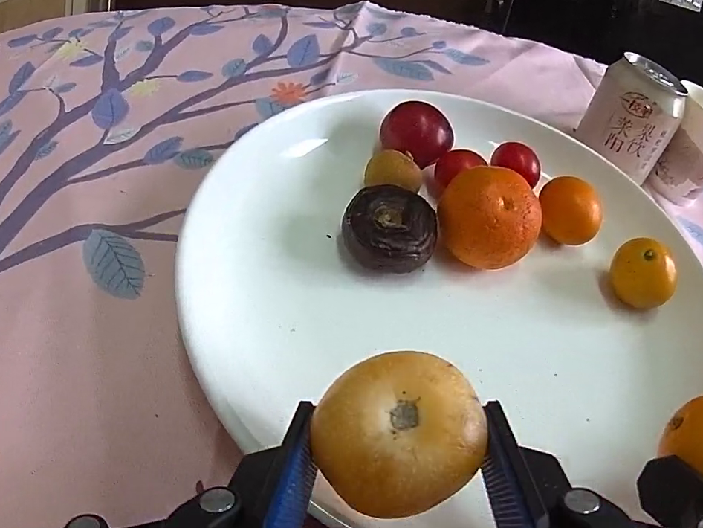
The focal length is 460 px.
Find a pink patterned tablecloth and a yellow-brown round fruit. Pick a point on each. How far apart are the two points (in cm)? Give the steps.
Pink patterned tablecloth: at (31, 347), depth ≈ 14.4 cm
Yellow-brown round fruit: at (400, 434), depth ≈ 9.8 cm
Gap across the image ≈ 15.3 cm
Depth gap = 14.4 - 9.8 = 4.6 cm
Straight-line distance = sqrt(gap across the image^2 + depth gap^2) = sqrt(15.3^2 + 4.6^2) = 16.0 cm
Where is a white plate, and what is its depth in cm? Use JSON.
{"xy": [255, 333], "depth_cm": 16.3}
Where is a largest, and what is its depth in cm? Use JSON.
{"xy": [490, 217], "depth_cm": 18.5}
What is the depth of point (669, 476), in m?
0.099
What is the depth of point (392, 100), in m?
0.245
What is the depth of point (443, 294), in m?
0.202
